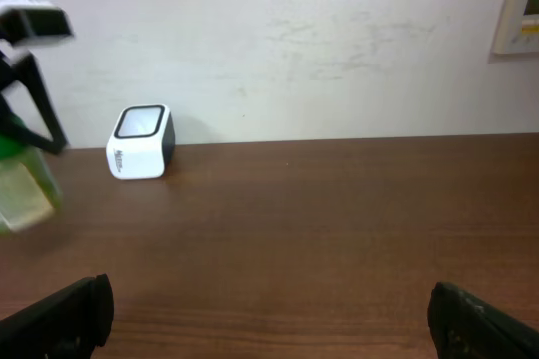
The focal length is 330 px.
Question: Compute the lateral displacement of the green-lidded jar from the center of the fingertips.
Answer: 21.2 cm left to line up with the green-lidded jar.

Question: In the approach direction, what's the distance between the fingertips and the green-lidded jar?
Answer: 16.0 cm forward.

